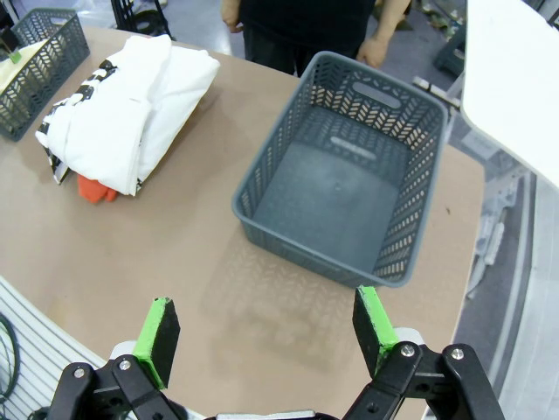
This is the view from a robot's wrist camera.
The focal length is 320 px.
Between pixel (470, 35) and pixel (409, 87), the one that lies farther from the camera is pixel (470, 35).
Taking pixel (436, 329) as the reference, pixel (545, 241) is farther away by 88 cm.
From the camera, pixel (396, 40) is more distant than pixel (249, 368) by 153 cm.
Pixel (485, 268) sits 140 cm from the camera.
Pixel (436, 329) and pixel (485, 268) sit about 126 cm from each other.
